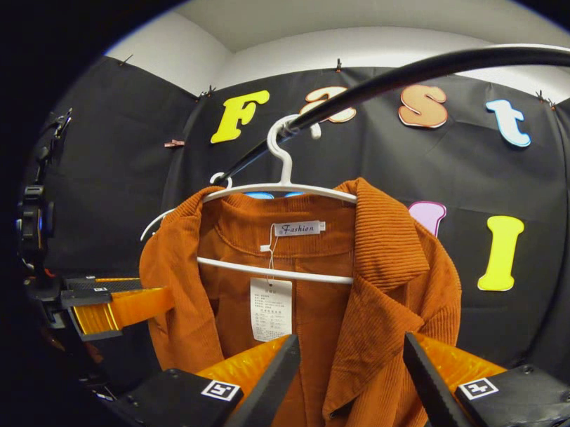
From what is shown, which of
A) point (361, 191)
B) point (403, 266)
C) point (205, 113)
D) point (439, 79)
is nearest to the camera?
point (403, 266)

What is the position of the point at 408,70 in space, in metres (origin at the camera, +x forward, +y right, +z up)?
(0.106, 0.071, 0.116)

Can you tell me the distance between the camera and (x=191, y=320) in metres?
0.21

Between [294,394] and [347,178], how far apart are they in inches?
27.07

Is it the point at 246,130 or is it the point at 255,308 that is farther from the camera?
the point at 246,130

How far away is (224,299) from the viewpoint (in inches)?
10.24

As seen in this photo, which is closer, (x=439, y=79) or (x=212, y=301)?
(x=212, y=301)

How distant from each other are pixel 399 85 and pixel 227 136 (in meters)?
0.97

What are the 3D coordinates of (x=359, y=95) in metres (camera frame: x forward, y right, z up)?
(0.148, 0.050, 0.108)

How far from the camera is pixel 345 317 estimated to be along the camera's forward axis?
7.38 inches

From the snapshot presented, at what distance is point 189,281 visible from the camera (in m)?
0.22

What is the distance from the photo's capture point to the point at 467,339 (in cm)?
44.2

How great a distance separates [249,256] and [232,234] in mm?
36

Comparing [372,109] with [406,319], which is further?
[372,109]

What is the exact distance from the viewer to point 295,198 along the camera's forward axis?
0.25 m

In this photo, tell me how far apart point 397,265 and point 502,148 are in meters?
0.83

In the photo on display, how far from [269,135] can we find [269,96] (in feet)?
2.88

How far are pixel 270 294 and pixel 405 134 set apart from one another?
741 millimetres

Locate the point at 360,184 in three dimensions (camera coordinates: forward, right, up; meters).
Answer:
(0.211, 0.073, 0.033)

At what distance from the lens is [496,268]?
45.2 cm

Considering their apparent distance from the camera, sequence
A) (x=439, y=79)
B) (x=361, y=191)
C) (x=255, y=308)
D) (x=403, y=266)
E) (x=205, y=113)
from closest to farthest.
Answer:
(x=403, y=266), (x=361, y=191), (x=255, y=308), (x=439, y=79), (x=205, y=113)

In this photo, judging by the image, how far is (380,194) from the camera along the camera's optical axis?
0.20 meters

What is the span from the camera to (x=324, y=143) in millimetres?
780
